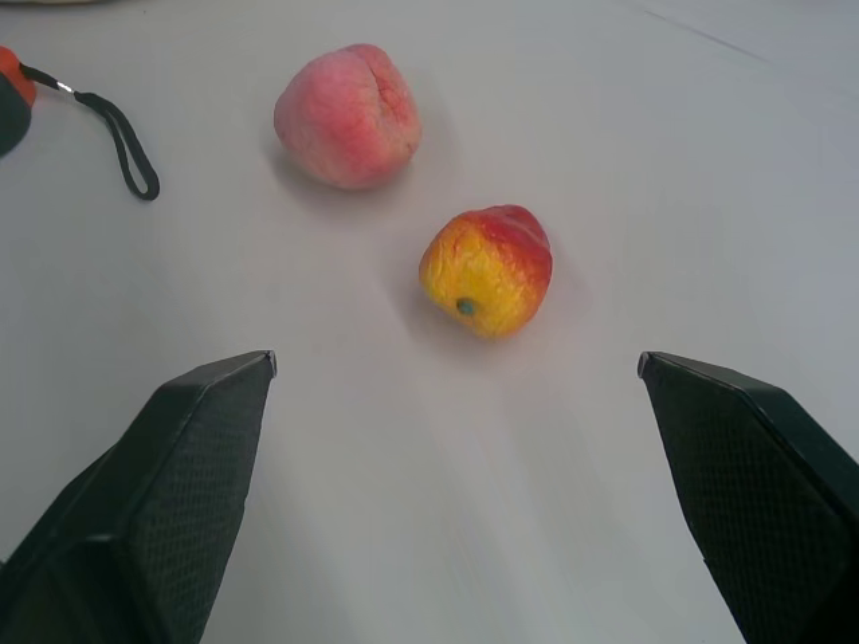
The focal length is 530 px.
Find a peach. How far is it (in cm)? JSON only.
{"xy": [346, 121], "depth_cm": 23.0}
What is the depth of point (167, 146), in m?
0.283
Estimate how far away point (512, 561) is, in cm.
20.0
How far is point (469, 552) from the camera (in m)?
0.201
